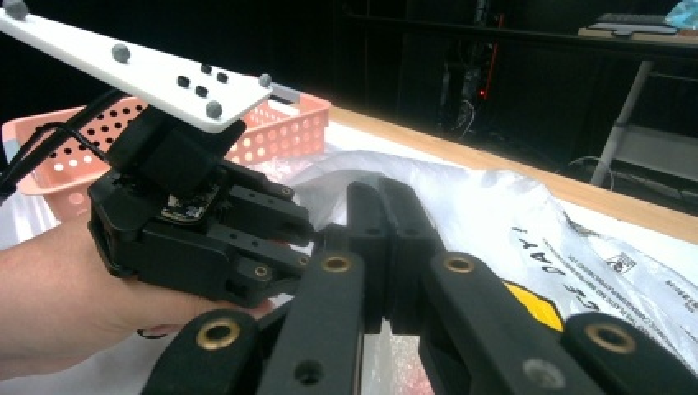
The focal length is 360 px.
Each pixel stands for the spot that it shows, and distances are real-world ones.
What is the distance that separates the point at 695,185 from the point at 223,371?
1.810 m

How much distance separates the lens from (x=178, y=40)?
1.023 metres

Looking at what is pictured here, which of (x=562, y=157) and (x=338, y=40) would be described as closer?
(x=338, y=40)

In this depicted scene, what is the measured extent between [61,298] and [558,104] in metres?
1.836

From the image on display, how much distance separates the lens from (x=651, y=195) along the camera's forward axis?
4.729 ft

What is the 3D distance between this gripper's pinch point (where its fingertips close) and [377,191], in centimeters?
0.9

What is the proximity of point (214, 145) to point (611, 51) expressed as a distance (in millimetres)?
1001

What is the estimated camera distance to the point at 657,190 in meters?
1.425

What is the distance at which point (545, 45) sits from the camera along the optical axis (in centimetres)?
89.8

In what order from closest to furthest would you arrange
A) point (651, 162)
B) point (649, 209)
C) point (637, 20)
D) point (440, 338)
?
point (440, 338), point (649, 209), point (637, 20), point (651, 162)

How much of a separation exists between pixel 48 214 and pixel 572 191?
591 mm

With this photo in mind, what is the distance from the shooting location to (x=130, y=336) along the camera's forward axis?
0.808 ft

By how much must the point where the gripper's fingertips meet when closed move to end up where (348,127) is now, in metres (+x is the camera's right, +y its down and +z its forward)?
(-0.009, -0.119, 0.467)

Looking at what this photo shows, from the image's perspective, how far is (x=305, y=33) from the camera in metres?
1.341

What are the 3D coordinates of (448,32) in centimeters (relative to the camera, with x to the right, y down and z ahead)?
(29.8, -49.1, 106.0)

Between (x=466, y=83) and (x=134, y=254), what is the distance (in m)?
1.967

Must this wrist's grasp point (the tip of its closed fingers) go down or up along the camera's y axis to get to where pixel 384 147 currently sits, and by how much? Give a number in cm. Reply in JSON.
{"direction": "up", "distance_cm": 7.9}

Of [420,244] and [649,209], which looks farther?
[649,209]

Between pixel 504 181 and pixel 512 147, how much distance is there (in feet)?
5.449

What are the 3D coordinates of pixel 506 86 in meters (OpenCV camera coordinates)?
(0.790, -0.555, 1.784)

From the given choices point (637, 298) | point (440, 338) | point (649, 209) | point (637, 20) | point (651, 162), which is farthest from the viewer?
point (651, 162)

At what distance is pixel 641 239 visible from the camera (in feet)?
1.068

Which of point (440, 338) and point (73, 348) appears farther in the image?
point (73, 348)

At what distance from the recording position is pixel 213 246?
142mm

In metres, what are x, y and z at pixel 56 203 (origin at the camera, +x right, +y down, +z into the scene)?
(-0.218, 0.005, 0.266)

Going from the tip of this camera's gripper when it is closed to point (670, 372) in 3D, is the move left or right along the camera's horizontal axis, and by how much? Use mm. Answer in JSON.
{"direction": "right", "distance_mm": 35}

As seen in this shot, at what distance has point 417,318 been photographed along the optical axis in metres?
0.080
